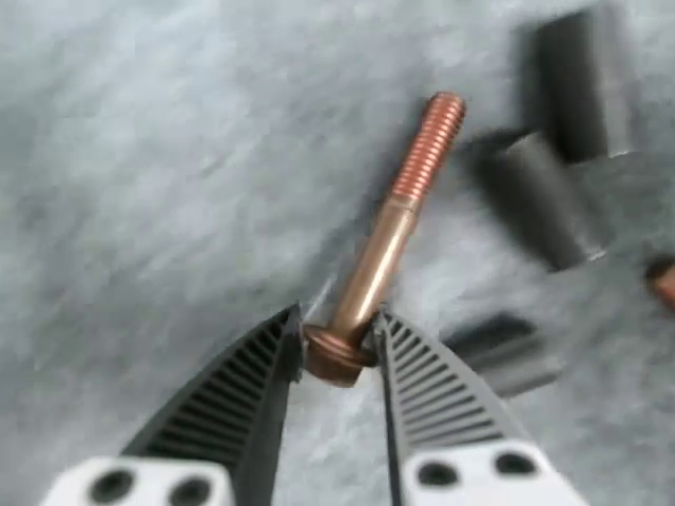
Depth-wise, which is further back, the spot at pixel x=545, y=98 or the spot at pixel x=175, y=289? -> spot at pixel x=175, y=289
Checking: how far is the held bolt at x=396, y=221 from my camera right now (centimetres)? -> 12.6
Looking at this photo, what's the depth of the spot at pixel x=148, y=215 (centimetres)? -> 14.3
What distance separates the held bolt at x=396, y=221 from the spot at pixel x=307, y=358 (centimetres)? -> 4.3
What's the camera depth reading for the spot at pixel x=83, y=234 (centimetres)? -> 14.6
What distance separates the spot at pixel x=244, y=99 from the camera (centimetres)? -> 13.3
What is the distance between the camera and the spot at pixel x=307, y=358 (centimetres)? -> 12.4
